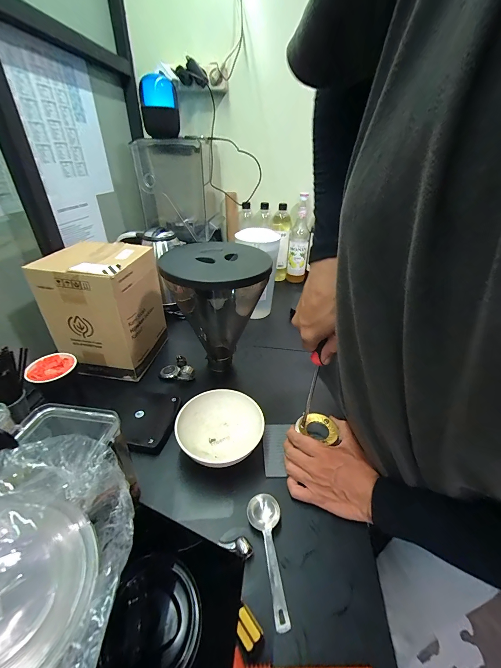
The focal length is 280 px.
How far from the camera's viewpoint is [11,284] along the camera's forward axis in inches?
21.05

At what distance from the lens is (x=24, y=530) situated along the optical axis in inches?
6.95

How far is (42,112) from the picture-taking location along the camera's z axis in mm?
568

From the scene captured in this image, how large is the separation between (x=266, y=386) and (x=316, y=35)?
534mm

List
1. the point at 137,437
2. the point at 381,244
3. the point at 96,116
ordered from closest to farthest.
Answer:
the point at 381,244 < the point at 137,437 < the point at 96,116

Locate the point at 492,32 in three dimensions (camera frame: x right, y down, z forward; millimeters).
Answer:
(100, -125, 115)

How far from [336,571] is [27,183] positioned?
84.4 centimetres

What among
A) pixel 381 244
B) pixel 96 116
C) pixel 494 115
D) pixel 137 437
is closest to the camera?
pixel 494 115

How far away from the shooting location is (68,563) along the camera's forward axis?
6.85 inches

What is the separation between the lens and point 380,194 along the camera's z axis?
18.4 cm

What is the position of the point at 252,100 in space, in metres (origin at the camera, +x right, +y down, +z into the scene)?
(0.006, -0.730, 0.864)

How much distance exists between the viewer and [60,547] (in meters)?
0.18

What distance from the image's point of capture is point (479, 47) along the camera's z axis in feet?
0.39

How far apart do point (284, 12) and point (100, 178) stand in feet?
2.46

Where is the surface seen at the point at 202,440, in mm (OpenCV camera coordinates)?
(-83, 185, 480)

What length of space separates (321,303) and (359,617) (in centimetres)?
35.8

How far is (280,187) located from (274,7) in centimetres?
46.4

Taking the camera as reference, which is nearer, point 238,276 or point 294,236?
point 238,276

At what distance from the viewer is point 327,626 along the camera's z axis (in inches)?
11.94

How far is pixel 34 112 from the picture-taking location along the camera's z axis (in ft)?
1.80

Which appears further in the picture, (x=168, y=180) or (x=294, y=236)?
(x=294, y=236)

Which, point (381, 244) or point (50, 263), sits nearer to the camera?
point (381, 244)

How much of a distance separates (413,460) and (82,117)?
39.29 inches
